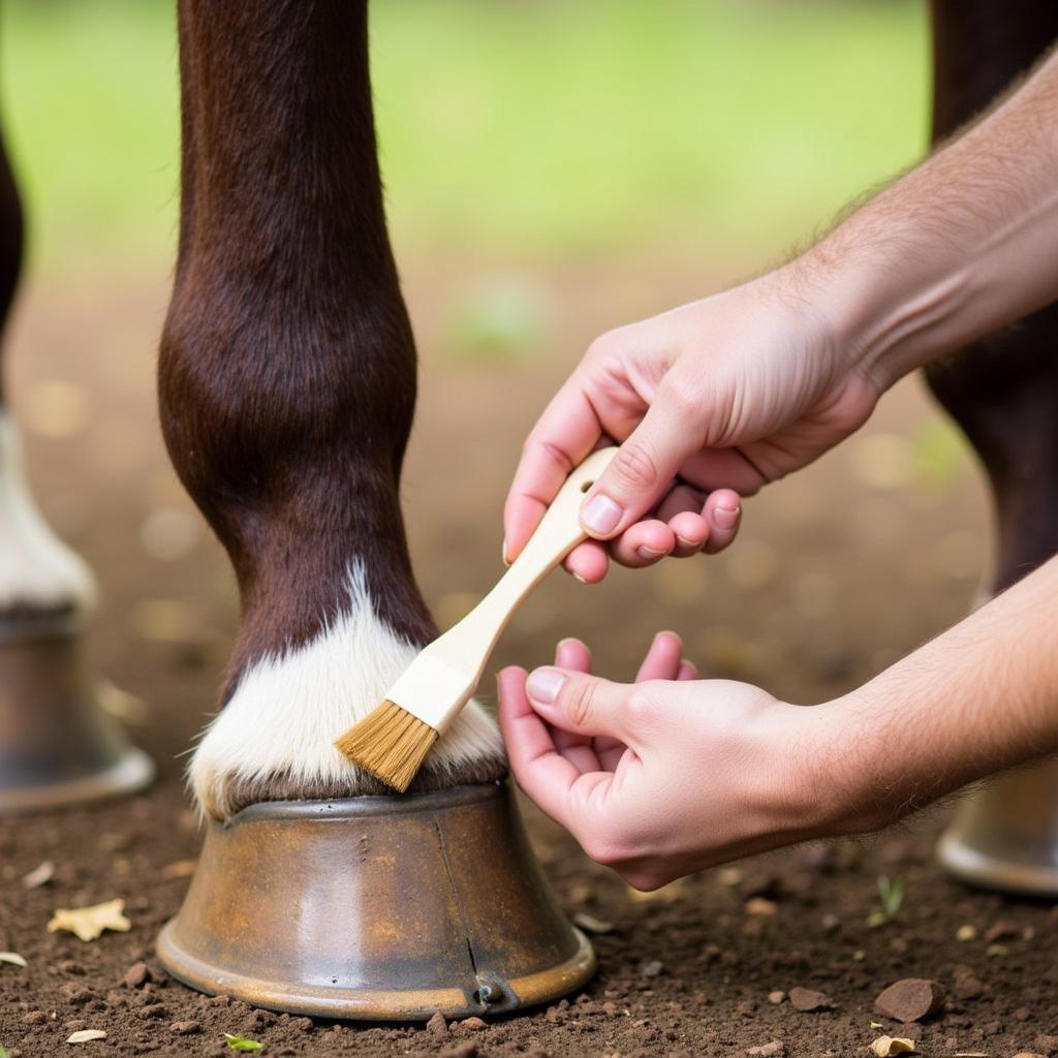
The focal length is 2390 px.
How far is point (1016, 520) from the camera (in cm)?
117.1
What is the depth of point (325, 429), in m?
0.915
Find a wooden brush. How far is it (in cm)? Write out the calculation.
Position in the image: (465, 648)
Opposite edges: (369, 772), (614, 447)
Apparent size = sqrt((614 - 369)**2 + (772 - 447)**2) = 407 px
Actual size ~ 15.3 cm
Depth = focal length * actual size / apparent size = 2390 * 15.3 / 407 = 89.8 cm
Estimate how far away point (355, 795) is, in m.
0.896
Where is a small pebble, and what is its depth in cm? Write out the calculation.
Position in the image: (911, 999)
Opposite edges: (874, 1005), (945, 994)
Apparent size = sqrt((945 - 874)**2 + (1005 - 994)**2) = 72 px
Actual size ~ 2.8 cm
Depth = focal length * actual size / apparent size = 2390 * 2.8 / 72 = 92.9 cm
